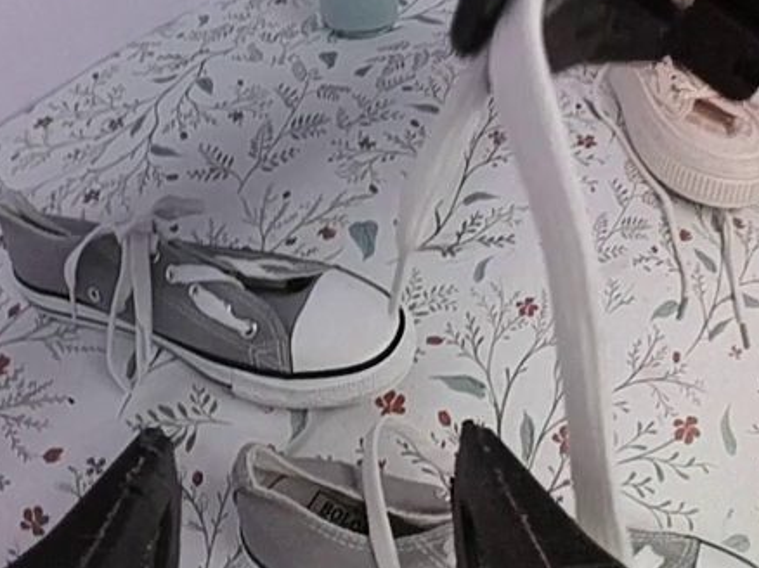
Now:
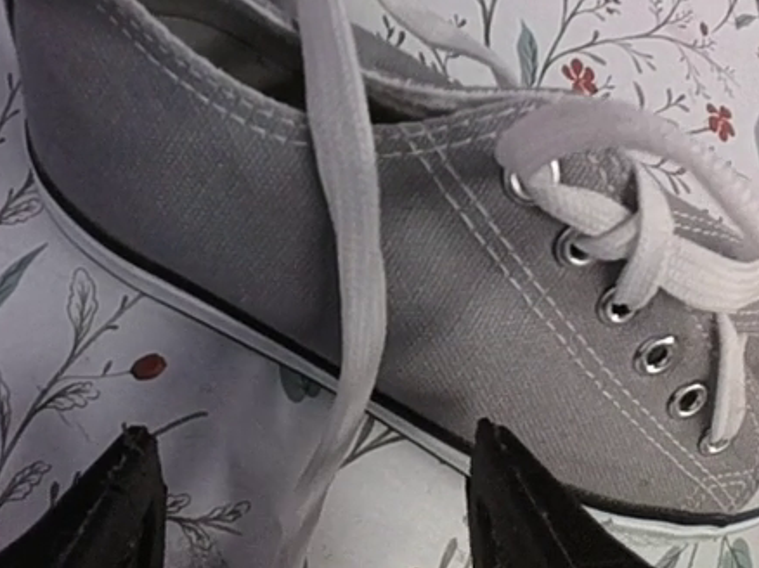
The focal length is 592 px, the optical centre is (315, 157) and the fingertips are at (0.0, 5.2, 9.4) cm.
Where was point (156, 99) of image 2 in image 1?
[307, 536]
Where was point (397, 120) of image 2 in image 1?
[411, 533]
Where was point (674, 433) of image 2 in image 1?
out of view
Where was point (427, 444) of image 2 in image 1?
out of view
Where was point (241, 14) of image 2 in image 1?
[339, 493]
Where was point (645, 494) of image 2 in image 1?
out of view
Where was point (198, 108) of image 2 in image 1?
[325, 539]
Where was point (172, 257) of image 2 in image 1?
out of view
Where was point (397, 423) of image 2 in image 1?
out of view
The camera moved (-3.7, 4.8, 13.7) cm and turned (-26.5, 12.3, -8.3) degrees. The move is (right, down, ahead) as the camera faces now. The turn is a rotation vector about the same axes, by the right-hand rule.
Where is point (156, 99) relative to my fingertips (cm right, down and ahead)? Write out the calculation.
Same point in image 1: (307, 536)
Lens distortion: too large to triangulate
Depth by eye ~ 9.0 cm
Right of the camera = (x - centre x) * depth / focal length = (156 - 315) * 9.0 / 592 = -2.4 cm
Down from the camera = (y - centre y) * depth / focal length = (99 - 157) * 9.0 / 592 = -0.9 cm
From the fingertips = (right, down, depth) - fingertips = (-2.4, -0.9, 9.0) - (0.0, 5.2, 9.4) = (-2.4, -6.1, -0.4) cm
Would the fingertips close on that exact spot? no
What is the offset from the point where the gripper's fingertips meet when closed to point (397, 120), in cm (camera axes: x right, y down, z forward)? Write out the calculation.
Same point in image 1: (411, 533)
Lens distortion: too large to triangulate
Depth by eye ~ 9.8 cm
Right of the camera = (x - centre x) * depth / focal length = (397 - 315) * 9.8 / 592 = 1.4 cm
Down from the camera = (y - centre y) * depth / focal length = (120 - 157) * 9.8 / 592 = -0.6 cm
From the fingertips = (right, down, depth) - fingertips = (1.4, -0.6, 9.8) - (0.0, 5.2, 9.4) = (1.4, -5.8, 0.4) cm
Would the fingertips close on that exact spot? no
